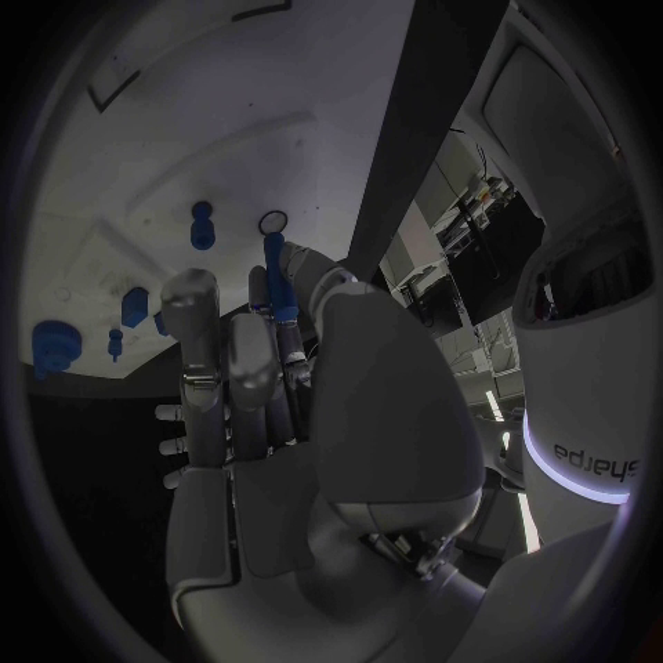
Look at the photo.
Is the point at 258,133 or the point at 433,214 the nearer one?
The point at 258,133.
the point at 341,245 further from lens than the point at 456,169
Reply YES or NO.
NO.
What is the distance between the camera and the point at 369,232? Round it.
21 centimetres.
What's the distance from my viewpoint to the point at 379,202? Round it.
17 centimetres.
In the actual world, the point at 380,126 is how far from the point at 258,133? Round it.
8 centimetres.
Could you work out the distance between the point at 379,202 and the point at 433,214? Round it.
93 centimetres.
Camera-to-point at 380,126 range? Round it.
9 centimetres.
